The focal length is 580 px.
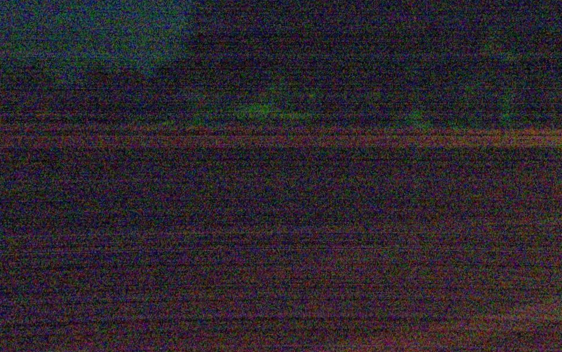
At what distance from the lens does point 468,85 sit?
114 feet

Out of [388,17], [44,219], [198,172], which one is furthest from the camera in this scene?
[388,17]

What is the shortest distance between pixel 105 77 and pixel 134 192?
94.5 ft

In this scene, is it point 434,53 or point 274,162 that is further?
point 434,53

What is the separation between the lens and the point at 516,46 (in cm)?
3552

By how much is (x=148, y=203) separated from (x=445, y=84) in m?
30.0

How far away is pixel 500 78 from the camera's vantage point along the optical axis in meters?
36.9

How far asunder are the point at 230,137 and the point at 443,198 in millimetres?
6805

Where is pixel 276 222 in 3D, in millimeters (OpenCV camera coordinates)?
(-40, 543, 7353)

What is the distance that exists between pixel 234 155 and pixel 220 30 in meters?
21.2

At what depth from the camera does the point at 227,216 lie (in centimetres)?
767

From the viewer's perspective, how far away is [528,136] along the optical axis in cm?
1654

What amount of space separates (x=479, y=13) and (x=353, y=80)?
30.9 feet

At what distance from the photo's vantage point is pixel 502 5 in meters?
34.2

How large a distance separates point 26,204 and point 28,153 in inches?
258

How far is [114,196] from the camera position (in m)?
9.16

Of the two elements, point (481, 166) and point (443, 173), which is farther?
point (481, 166)

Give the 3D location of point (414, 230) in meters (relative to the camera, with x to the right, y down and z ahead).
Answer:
(1.61, 0.64, 6.94)

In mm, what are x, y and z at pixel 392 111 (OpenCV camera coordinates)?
(7180, -3952, 36365)

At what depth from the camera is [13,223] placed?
7.12 metres

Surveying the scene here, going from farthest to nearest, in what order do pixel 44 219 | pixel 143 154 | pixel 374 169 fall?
pixel 143 154
pixel 374 169
pixel 44 219

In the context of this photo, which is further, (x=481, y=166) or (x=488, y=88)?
(x=488, y=88)

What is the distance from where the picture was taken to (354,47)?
103ft
